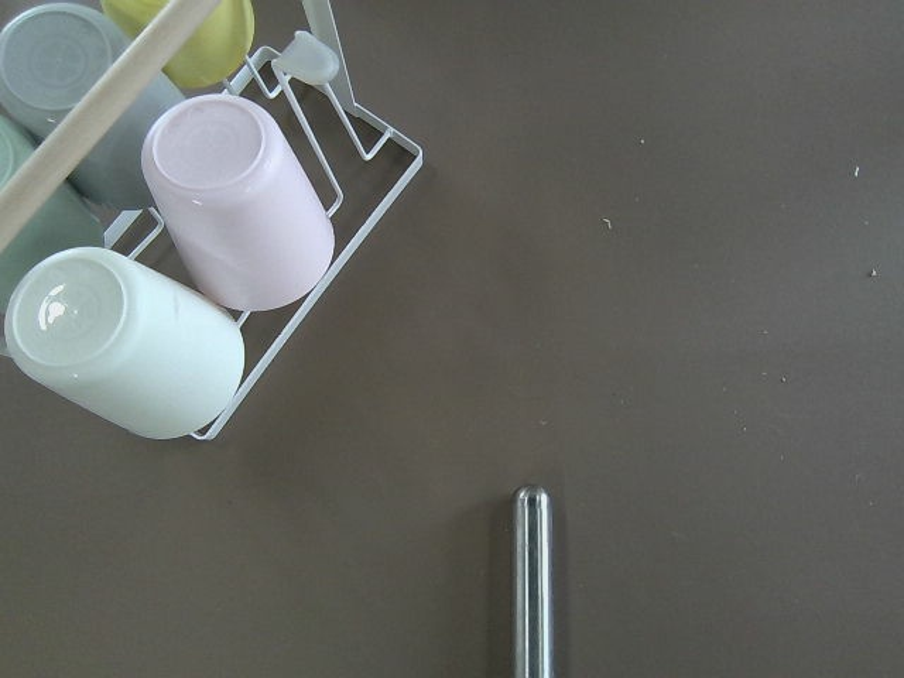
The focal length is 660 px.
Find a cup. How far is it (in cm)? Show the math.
Pixel: (117, 338)
Edge pixels: (17, 285), (231, 398)
Size in the image = sqrt((231 - 17)^2 + (398 - 285)^2) = 242 px
Physical size: about 10.0 cm
Distance from the camera = focal length * physical size / size in the image = 660 * 10.0 / 242 = 27.3 cm
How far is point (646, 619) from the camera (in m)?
0.392
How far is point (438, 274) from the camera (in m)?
0.428
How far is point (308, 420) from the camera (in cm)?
40.9
